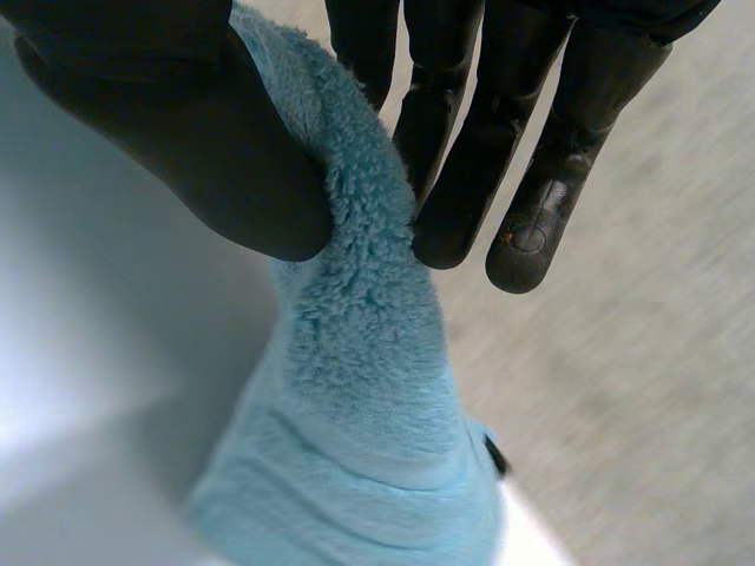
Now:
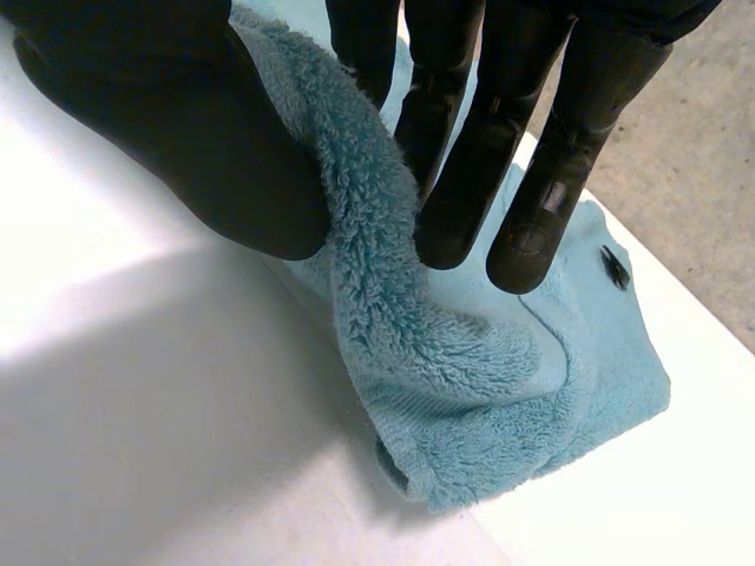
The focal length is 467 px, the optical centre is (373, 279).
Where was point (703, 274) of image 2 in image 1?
[521, 470]
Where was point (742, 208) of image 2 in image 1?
[548, 414]
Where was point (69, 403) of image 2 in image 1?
out of view
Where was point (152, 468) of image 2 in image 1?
out of view
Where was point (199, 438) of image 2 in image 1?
out of view
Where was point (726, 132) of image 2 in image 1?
[534, 348]
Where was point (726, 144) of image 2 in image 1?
[534, 357]
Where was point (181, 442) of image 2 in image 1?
out of view
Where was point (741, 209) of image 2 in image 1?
[547, 415]
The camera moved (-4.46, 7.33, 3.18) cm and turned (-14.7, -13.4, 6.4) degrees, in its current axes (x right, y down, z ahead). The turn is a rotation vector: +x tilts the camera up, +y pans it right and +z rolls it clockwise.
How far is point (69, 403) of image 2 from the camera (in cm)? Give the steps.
In image 1: out of view, so can't triangulate
Estimated depth ≈ 17.1 cm
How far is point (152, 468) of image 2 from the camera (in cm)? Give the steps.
In image 1: out of view, so can't triangulate
Estimated depth ≈ 17.3 cm
